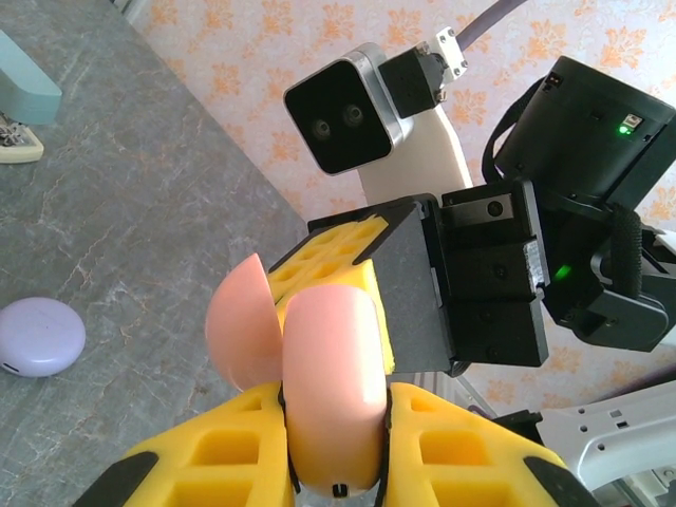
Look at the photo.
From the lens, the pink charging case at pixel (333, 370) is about 2.9 inches away.
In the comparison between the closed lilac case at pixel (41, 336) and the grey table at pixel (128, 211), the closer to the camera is the closed lilac case.
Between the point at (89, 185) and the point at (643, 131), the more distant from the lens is the point at (89, 185).
